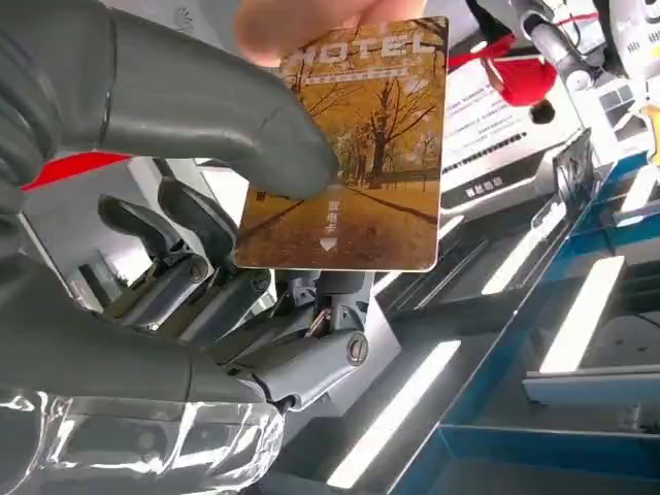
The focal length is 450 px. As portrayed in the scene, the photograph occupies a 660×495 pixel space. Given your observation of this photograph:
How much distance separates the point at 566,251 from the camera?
389.0 centimetres

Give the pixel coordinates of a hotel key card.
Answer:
(351, 143)

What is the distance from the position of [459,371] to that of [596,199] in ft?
9.396

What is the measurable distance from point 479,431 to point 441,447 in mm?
233

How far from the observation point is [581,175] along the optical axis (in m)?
4.926

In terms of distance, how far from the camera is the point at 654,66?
1.567 metres

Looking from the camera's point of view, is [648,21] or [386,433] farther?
[386,433]

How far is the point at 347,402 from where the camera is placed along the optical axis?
11.813 feet

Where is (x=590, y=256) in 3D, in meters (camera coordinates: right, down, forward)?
(2.338, 0.079, 3.988)

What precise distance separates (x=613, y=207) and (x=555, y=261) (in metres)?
1.145

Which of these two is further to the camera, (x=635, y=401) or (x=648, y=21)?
(x=635, y=401)

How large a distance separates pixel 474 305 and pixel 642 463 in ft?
7.657

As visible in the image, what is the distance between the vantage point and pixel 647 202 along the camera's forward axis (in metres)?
4.010

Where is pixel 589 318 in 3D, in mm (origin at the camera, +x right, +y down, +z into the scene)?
(1684, 460, 2879)

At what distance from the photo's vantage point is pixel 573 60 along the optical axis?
1707mm

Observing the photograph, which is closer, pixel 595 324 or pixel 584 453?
pixel 584 453

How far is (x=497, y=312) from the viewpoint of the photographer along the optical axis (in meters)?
3.784

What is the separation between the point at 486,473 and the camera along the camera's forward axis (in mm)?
2200
